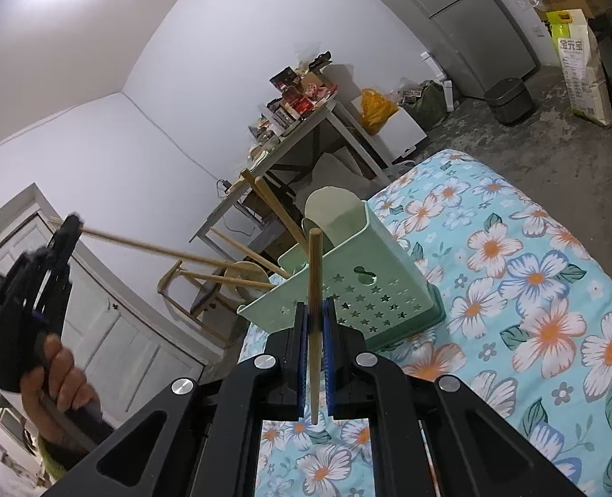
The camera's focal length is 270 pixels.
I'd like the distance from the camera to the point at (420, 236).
35.0 cm from the camera.
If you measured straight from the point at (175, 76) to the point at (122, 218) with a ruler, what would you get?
That's roughly 160.6 cm.
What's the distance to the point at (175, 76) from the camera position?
I'd say 216.1 cm.
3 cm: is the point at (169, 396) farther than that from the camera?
yes
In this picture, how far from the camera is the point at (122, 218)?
Roughly 181.1 cm from the viewpoint.
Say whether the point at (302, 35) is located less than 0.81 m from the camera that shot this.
no
